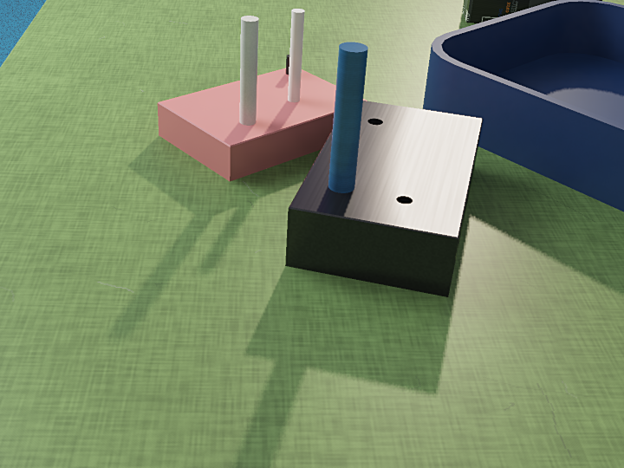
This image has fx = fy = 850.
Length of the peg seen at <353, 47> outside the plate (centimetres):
5.5cm
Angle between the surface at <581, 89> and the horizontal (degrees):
0 degrees
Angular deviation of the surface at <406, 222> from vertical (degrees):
90 degrees
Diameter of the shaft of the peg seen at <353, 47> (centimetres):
1.0cm
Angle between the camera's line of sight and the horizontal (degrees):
32 degrees
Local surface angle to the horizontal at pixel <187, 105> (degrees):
0 degrees
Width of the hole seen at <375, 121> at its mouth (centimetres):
0.7cm
